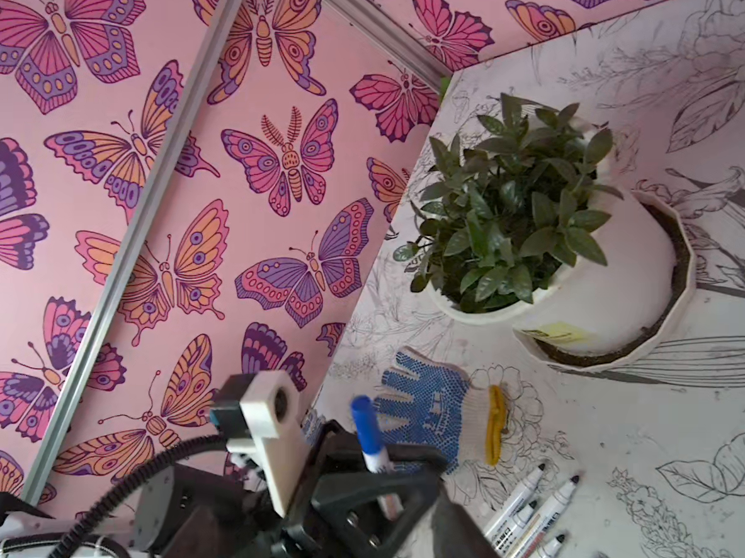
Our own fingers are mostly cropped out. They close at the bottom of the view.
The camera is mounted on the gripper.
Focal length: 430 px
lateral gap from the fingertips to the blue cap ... Right by 26 millimetres.
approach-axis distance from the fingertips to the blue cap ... 138 millimetres.
